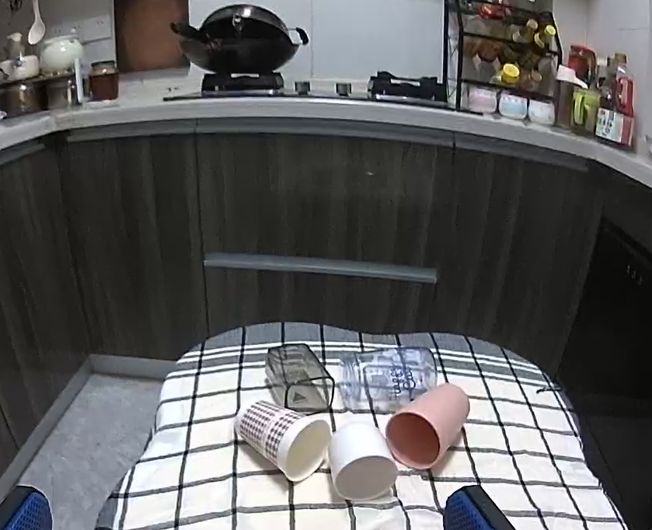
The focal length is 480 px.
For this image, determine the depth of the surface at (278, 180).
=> approximately 44 inches
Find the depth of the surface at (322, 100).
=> approximately 40 inches
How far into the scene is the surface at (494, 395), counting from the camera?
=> approximately 26 inches
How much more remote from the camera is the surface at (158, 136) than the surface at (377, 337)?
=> approximately 11 inches
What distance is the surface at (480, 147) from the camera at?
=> approximately 41 inches
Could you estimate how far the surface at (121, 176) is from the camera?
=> approximately 44 inches
